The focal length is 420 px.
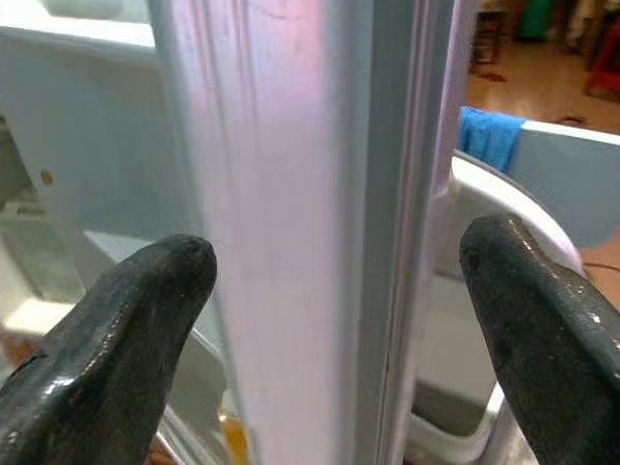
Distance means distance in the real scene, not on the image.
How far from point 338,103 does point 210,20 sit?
1.96 inches

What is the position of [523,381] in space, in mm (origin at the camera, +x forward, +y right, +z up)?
(75, 39, -27)

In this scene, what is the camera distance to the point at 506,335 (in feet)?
0.267

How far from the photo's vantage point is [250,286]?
177 mm

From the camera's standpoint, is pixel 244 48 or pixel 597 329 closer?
pixel 597 329

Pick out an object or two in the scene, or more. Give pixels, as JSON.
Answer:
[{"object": "blue cloth", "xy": [490, 139]}]

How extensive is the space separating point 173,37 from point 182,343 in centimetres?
10.0

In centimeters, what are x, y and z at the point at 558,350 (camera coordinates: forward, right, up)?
(6.6, 4.0, -1.9)

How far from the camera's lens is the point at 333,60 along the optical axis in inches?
5.53

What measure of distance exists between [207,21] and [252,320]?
0.396ft

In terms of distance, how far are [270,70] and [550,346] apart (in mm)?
115

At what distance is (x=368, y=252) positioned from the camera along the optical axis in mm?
184

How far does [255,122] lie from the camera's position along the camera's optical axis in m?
0.147

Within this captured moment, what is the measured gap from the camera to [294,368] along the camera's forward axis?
0.209 meters

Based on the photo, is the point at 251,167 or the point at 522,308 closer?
the point at 522,308

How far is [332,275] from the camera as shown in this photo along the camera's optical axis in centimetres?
18.6

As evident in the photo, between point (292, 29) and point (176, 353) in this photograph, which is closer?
point (176, 353)

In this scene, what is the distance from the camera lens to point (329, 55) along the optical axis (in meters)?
0.139
